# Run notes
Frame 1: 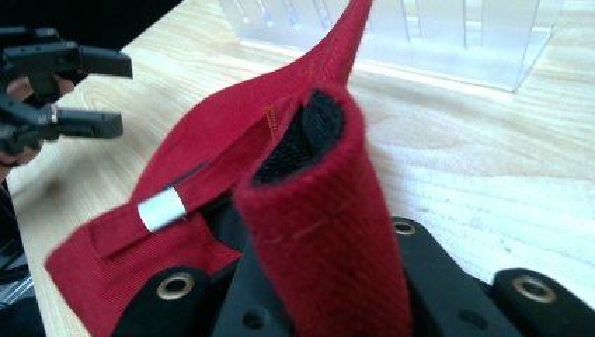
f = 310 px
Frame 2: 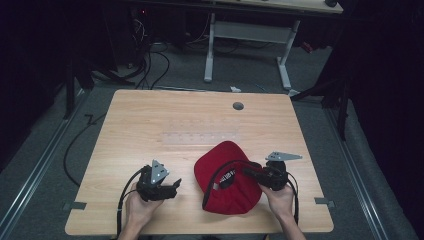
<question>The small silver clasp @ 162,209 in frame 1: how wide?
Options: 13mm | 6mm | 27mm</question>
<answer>27mm</answer>
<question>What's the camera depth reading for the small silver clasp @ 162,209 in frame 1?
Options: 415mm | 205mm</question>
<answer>205mm</answer>
